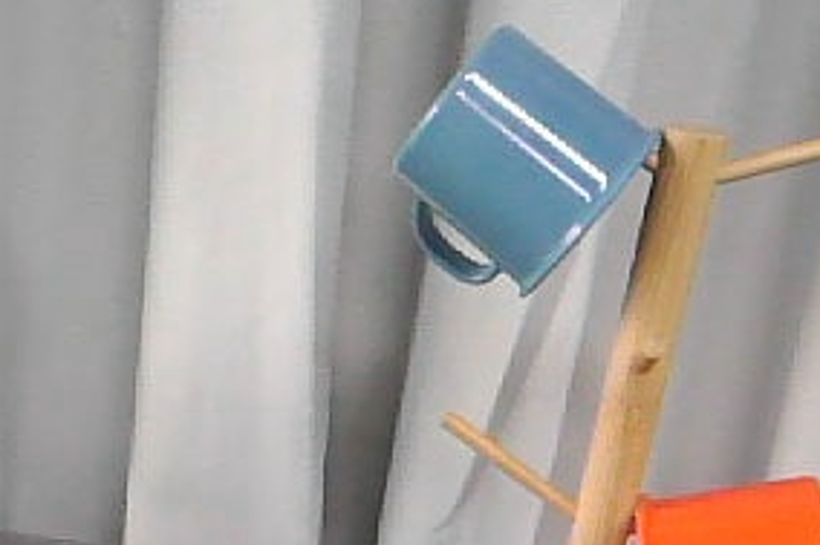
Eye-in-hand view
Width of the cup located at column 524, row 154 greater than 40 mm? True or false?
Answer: true
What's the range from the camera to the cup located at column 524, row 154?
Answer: 471 mm
